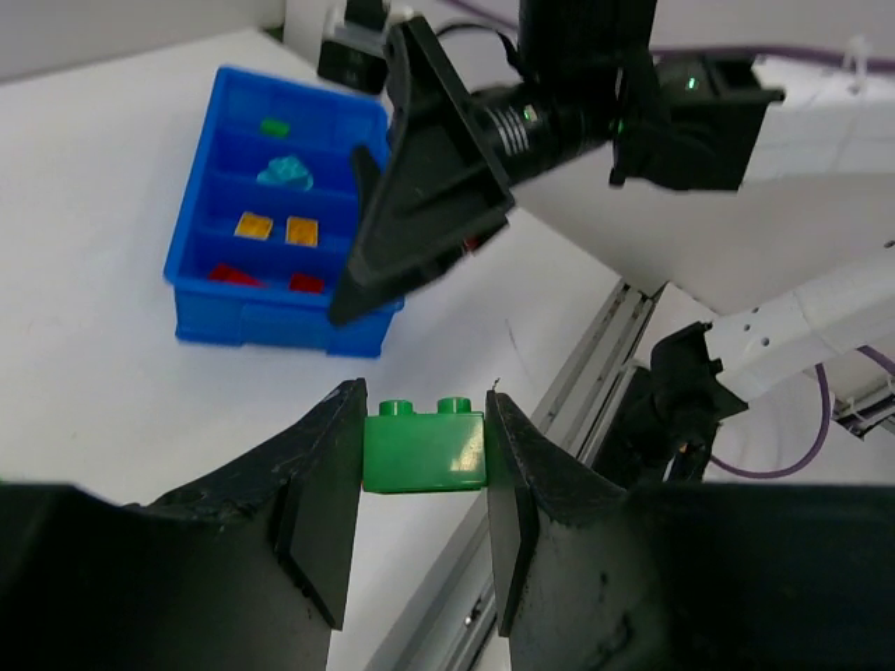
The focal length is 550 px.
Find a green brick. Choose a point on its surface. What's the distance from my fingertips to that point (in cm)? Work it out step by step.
Where the fingertips would meet: at (425, 402), depth ≈ 14.9 cm
Green brick: at (423, 450), depth ≈ 14.0 cm
Forward = object depth - fingertip depth = 14.0 - 14.9 = -0.9 cm
Right of the fingertips ≈ 0.0 cm
Down from the fingertips ≈ 1.1 cm
Straight-line distance = √(forward² + right² + down²) = √((-0.9)² + 0.0² + 1.1²) = 1.4 cm
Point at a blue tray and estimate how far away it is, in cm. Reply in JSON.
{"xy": [267, 325], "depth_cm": 48.4}
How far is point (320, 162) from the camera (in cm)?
64.3
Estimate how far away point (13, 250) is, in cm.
49.3
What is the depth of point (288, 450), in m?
0.097
